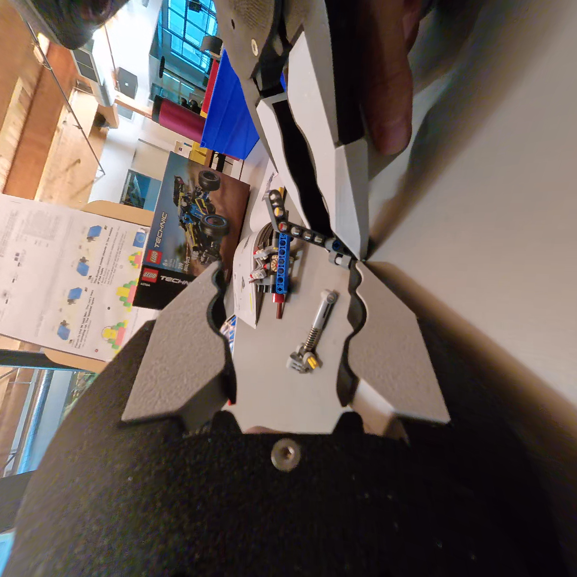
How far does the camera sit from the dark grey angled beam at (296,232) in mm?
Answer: 137 mm
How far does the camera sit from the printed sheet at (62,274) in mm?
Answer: 494 mm
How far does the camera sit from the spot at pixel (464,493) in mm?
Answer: 46 mm
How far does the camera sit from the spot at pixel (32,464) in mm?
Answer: 4893 mm
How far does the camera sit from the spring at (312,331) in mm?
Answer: 168 mm
